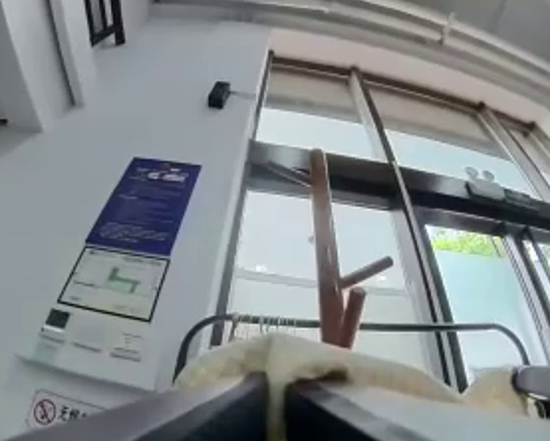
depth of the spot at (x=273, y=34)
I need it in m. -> 2.872 metres.
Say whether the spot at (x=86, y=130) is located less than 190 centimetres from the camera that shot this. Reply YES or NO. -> YES.
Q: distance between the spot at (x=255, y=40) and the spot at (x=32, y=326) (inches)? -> 103.0 inches.
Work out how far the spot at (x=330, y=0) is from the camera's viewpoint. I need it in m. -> 2.772 metres.
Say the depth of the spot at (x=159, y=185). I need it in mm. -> 1107 millimetres.
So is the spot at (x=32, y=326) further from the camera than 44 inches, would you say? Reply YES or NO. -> NO.
